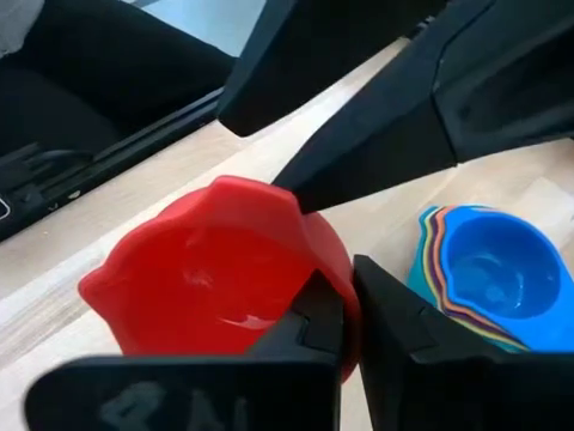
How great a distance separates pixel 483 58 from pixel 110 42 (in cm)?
62.3

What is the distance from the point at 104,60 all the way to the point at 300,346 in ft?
1.956

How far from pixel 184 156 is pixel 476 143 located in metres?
0.300

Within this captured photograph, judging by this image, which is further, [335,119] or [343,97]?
[343,97]

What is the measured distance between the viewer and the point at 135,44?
1.839 feet

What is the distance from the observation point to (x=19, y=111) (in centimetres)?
50.0

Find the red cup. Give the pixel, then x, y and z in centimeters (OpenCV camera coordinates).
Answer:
(209, 281), at (-2.2, 1.9, 11.1)

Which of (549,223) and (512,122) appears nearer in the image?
(512,122)

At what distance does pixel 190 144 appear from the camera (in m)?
0.348

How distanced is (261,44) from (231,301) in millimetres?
70

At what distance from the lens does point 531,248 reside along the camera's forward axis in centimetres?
21.0

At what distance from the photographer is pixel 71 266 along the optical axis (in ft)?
0.939

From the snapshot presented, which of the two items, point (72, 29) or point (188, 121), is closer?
point (188, 121)

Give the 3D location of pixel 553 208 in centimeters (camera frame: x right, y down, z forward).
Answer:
(21.2, -0.5, 29.2)

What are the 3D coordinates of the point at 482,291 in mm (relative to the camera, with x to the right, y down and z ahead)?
(115, 45, 218)

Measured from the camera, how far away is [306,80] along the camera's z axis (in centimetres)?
9.2

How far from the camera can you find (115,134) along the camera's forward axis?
45.4cm

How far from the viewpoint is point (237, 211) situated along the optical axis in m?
0.092
